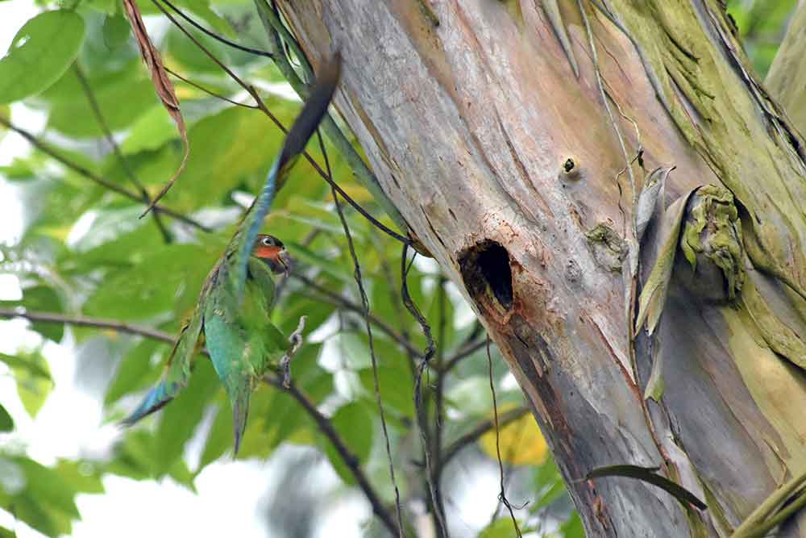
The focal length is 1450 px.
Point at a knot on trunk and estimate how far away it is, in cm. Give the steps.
Position in the image: (712, 245)
Opposite edges: (710, 185), (714, 300)
Size in the image = √((714 − 710)² + (300 − 185)²) = 115 px
Real size ≈ 10.5 cm
Depth = focal length × real size ÷ size in the image = 1450 × 10.5 ÷ 115 = 132.4 cm
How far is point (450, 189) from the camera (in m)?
1.417
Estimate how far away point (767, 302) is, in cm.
134.2
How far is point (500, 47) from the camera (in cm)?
143.4
